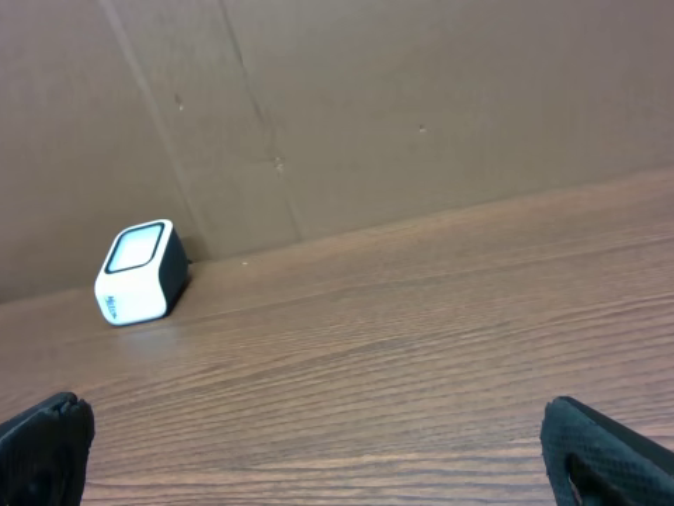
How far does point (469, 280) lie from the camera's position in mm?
455

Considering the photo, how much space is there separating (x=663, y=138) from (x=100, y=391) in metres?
0.693

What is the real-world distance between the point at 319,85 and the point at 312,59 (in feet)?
0.099

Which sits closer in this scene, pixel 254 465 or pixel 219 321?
pixel 254 465

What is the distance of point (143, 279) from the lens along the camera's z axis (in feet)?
1.775

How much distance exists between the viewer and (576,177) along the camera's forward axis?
57.8 centimetres

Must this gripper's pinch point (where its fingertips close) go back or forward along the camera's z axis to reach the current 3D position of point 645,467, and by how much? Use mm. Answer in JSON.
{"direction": "back", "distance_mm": 28}

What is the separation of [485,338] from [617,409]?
0.356ft

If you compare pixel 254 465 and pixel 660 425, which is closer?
pixel 660 425

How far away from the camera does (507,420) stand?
0.300m

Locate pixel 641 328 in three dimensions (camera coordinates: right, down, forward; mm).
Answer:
(225, 56, 340)

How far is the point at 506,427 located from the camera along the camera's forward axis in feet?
0.972

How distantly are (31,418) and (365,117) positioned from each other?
1.778 ft

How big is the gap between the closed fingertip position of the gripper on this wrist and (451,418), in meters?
0.247

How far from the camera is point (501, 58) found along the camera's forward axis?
523 mm

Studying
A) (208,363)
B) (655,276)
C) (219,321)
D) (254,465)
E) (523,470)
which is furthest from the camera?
(219,321)

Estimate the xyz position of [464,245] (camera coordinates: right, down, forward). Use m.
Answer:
(0.144, -0.009, 0.522)

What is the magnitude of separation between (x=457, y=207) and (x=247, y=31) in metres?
0.345

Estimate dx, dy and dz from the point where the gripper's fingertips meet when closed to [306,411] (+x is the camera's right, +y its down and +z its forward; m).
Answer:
(-0.021, 0.089, 0.262)

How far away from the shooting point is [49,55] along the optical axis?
584 millimetres

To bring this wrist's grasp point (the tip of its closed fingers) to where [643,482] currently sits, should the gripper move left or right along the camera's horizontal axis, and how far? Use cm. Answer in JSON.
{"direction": "right", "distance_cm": 4.7}

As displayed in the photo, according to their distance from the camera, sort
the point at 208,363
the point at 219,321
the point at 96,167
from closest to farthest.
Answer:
the point at 208,363
the point at 219,321
the point at 96,167

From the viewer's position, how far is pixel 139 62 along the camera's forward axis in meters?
0.572

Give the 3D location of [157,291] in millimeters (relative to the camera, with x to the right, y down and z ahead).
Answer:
(-217, 47, 546)

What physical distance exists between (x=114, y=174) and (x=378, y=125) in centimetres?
38.9

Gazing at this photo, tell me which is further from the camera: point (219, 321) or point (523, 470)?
point (219, 321)

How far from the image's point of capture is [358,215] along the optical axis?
635 millimetres
